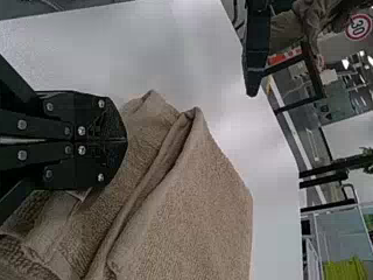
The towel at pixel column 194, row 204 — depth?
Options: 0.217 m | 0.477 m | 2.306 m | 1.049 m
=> 0.217 m
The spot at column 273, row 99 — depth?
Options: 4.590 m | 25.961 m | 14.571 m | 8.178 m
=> 4.590 m
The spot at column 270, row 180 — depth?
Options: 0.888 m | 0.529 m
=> 0.529 m
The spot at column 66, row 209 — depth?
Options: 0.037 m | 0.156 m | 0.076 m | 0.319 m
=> 0.156 m
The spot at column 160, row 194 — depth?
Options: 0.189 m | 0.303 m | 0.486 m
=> 0.189 m
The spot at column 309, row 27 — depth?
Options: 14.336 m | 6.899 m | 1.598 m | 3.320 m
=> 1.598 m
